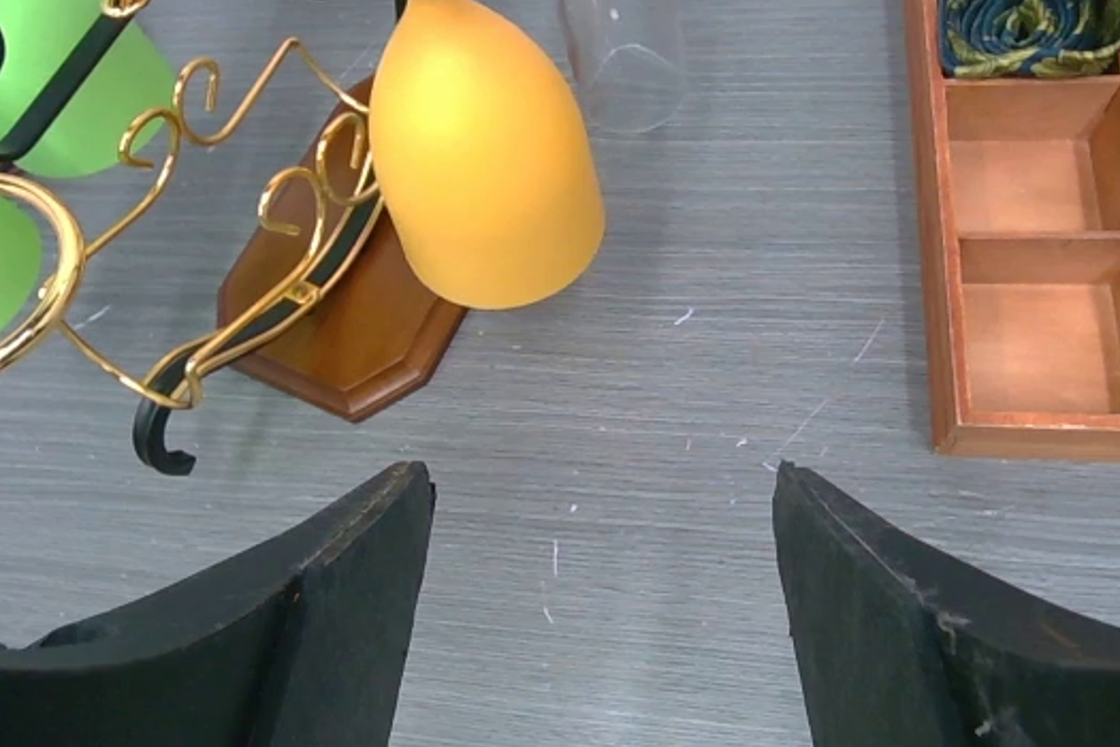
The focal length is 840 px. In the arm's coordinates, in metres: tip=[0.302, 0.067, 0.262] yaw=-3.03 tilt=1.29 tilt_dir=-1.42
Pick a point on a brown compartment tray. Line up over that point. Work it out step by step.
Brown compartment tray: at (1046, 180)
Going straight down, the gripper lands at: (683, 641)
Error right in the picture ~ 0.194 m
Error up in the picture ~ 0.219 m
Picture right, in the arm's axes = (cos(yaw), sin(yaw)) = (cos(-3.03), sin(-3.03)) = (-0.994, -0.111)
Picture up, in the arm's axes = (-sin(yaw), cos(yaw)) = (0.111, -0.994)
Move = error right * picture right + error up * picture up = 0.194 * (-0.994, -0.111) + 0.219 * (0.111, -0.994) = (-0.169, -0.239) m
Target = tip + move = (0.302, 0.067) + (-0.169, -0.239) = (0.133, -0.172) m
Length of the move = sqrt((-0.169)**2 + (-0.239)**2) = 0.293 m
Already lined up (within 0.02 m)? 0.293 >= 0.02, so no
